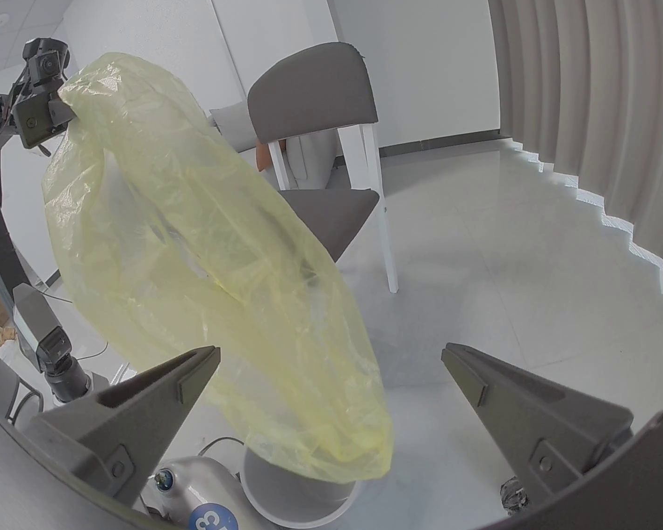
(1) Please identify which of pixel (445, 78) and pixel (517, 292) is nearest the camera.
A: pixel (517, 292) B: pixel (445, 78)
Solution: A: pixel (517, 292)
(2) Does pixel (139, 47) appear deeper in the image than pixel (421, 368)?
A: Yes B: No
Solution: A: Yes
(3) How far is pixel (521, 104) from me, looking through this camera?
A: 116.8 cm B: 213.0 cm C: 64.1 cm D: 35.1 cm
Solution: A: 116.8 cm
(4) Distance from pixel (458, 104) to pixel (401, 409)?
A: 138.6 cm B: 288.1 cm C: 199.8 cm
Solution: C: 199.8 cm
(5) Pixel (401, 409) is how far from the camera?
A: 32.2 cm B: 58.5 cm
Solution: B: 58.5 cm
